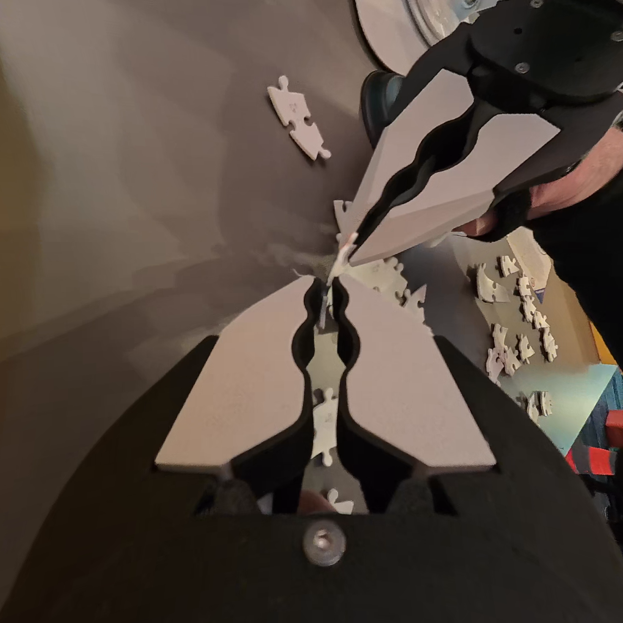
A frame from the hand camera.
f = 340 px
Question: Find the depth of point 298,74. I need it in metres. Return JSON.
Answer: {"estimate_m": 0.192}

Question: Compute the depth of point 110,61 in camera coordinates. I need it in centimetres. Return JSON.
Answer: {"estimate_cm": 12.8}

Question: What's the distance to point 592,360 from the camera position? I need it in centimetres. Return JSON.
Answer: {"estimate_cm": 58.4}

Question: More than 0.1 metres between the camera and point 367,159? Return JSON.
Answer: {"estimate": true}

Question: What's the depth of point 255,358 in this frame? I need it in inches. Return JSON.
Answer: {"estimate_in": 3.4}

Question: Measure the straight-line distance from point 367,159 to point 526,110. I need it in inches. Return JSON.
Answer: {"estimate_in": 3.8}

